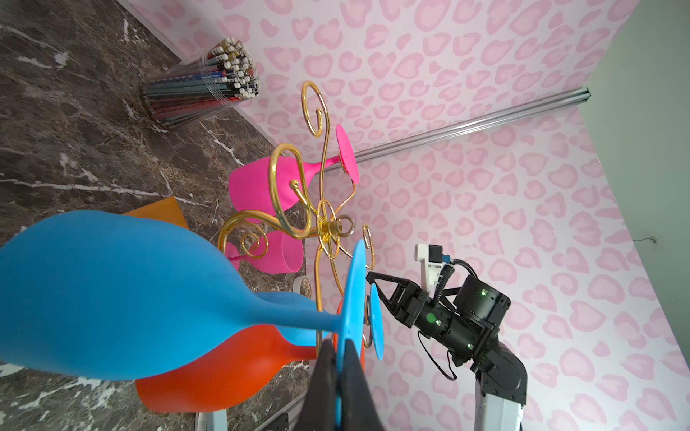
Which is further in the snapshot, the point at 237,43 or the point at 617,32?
the point at 617,32

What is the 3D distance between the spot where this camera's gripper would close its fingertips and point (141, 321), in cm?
7.7

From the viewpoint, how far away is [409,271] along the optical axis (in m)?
0.820

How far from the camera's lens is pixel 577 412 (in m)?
0.605

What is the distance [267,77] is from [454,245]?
0.721m

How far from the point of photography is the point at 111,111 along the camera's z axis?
1.198 ft

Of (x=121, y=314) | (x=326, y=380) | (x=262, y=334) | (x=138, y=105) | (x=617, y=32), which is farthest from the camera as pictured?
(x=617, y=32)

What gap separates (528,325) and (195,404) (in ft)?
2.738

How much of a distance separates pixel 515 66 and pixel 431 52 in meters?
0.261

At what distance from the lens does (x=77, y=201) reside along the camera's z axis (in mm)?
311

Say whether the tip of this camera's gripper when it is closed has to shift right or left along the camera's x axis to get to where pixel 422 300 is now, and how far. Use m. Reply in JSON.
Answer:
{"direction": "right", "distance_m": 0.146}

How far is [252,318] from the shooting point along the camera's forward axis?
10.6 cm

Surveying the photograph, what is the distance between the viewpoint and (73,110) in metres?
0.323

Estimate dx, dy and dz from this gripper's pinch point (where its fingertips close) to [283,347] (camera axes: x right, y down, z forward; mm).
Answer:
(-40, 47, 97)

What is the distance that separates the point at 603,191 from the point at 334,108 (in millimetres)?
806

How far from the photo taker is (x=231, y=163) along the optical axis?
0.591 meters

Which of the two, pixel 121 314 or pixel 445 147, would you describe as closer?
pixel 121 314

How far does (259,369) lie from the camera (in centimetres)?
18.3

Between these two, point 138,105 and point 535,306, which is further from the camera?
point 535,306

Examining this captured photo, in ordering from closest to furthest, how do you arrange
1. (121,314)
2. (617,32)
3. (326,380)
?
(326,380), (121,314), (617,32)

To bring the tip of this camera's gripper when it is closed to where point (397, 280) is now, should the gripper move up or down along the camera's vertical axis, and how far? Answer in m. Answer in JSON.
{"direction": "down", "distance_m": 0.061}

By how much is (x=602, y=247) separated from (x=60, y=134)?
1154 mm

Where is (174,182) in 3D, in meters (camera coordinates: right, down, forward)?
(-0.294, -0.056, 0.443)

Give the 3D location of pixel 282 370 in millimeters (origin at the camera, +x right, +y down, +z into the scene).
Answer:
(-141, 387, 645)

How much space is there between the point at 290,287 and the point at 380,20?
2.243 feet

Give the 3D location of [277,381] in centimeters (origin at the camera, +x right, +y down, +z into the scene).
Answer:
(-14.7, 39.7, 61.8)

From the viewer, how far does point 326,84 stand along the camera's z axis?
64.7cm
